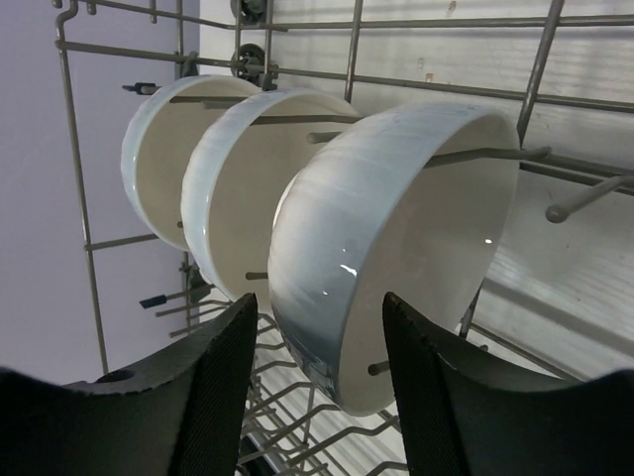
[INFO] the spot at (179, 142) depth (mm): 230
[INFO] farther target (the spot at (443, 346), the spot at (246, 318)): spot at (246, 318)
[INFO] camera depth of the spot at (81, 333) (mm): 537
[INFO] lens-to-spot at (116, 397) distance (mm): 49
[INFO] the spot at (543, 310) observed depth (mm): 201
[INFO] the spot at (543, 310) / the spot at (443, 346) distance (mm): 140
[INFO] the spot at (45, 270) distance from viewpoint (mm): 468
